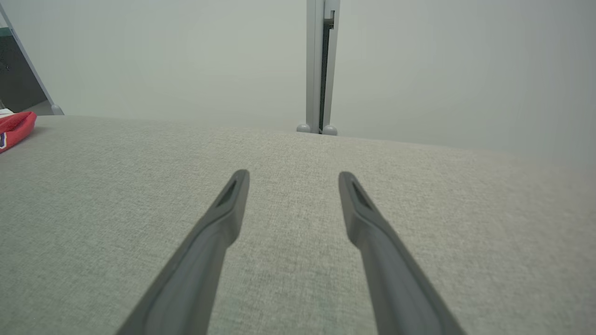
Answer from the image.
Question: Which one is more in the foreground, the point at (454, 144) or the point at (306, 251)?
Answer: the point at (306, 251)

Question: Give the depth of the point at (310, 324) relative to the camera.
Answer: 11.5cm

Question: depth of the point at (204, 139)
Answer: 28.8cm

Question: The point at (306, 251) from the point at (297, 45), distance?
Answer: 47.2cm

Question: What's the camera depth reading for the point at (514, 133)?
Answer: 48.2cm

Question: depth check: the point at (109, 85) beyond the point at (297, 45)?
Answer: yes

